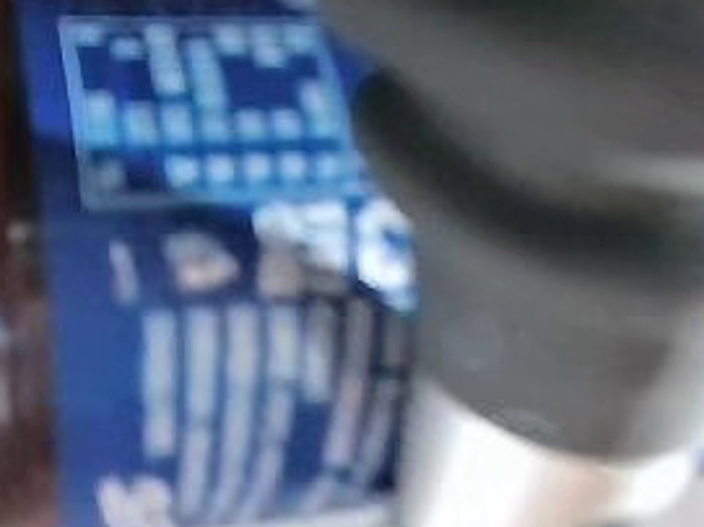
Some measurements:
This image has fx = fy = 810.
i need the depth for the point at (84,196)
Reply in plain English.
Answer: The camera sees the point at (84,196) at a depth of 7.2cm.
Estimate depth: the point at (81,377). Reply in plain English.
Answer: The point at (81,377) has a depth from the camera of 7.4cm.
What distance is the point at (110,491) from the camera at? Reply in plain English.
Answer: Looking through the camera, the point at (110,491) is about 8.0cm away.
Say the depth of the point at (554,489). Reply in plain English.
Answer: The depth of the point at (554,489) is 7.0cm.
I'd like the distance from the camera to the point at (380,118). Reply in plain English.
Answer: The camera sees the point at (380,118) at a depth of 6.4cm.
